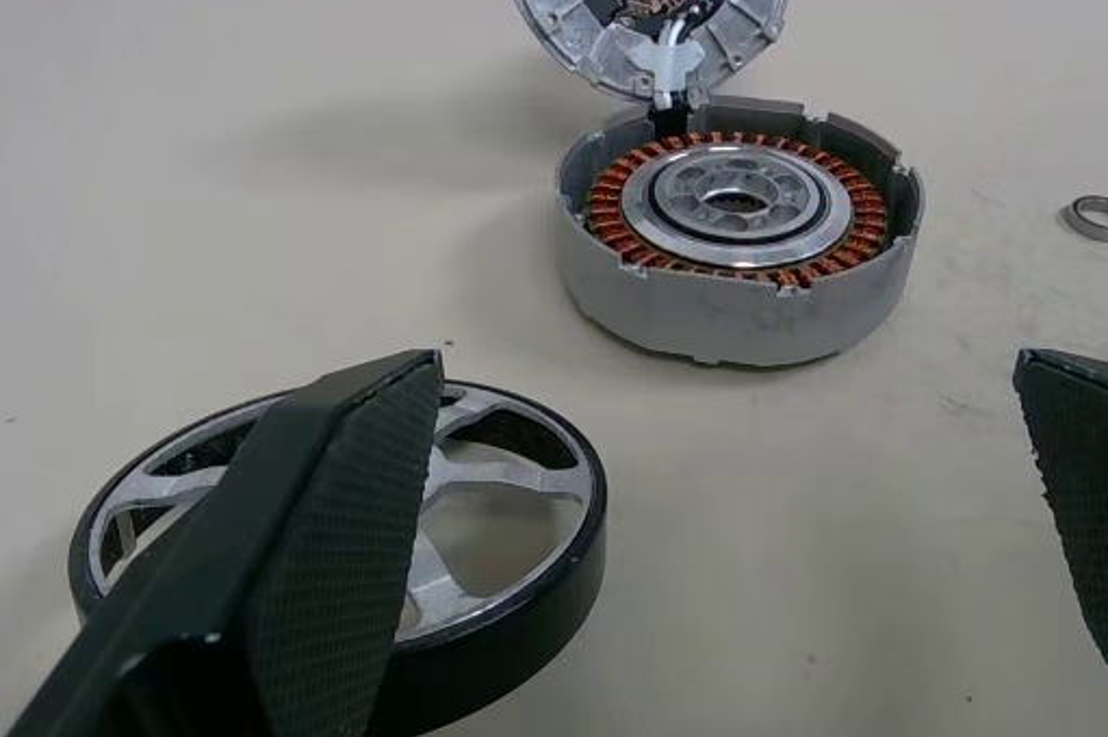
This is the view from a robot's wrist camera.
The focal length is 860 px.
<question>Is the copper-wound round motor housing too wide to be grasped by fingers that can open only to 170 mm?
a) Yes b) No</question>
<answer>b</answer>
<question>Which way should someone move the copper-wound round motor housing so it appears centred left-to-right in the photo, with the camera unchanged?
a) right b) left</question>
<answer>b</answer>
